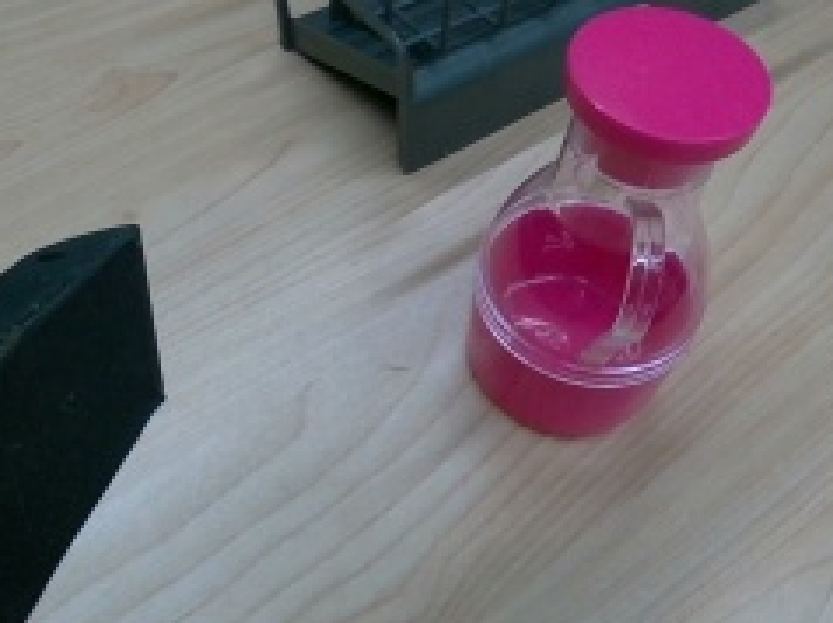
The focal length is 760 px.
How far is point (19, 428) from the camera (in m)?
0.07
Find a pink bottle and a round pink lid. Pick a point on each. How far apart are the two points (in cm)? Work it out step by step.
Pink bottle: at (589, 274), depth ≈ 18.6 cm
Round pink lid: at (670, 78), depth ≈ 15.7 cm
Offset in the image plane ≈ 4.3 cm
Depth offset = 18.6 - 15.7 = 2.9 cm
Straight-line distance = √(offset in the image plane² + depth offset²) = √(4.3² + 2.9²) = 5.2 cm
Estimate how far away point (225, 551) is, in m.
0.21
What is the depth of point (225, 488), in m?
0.22
